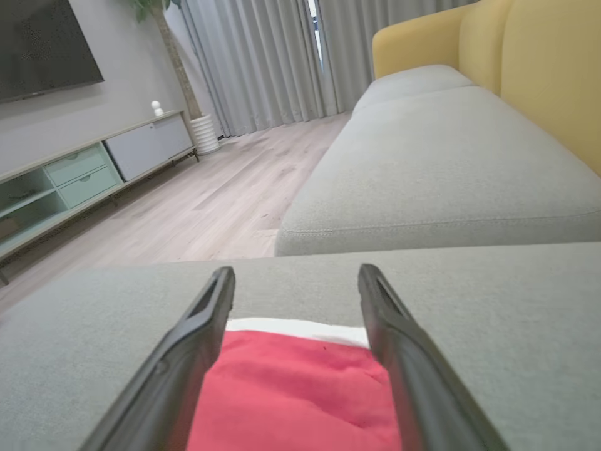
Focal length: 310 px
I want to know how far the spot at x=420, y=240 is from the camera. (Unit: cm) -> Maybe 48.5 cm.
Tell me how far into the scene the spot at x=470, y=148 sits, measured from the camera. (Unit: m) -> The spot at x=470, y=148 sits about 0.635 m away.
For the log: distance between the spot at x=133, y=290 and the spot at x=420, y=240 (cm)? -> ~43.5 cm
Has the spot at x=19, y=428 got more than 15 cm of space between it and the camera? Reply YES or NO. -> YES
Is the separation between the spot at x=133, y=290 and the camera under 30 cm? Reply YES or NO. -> NO
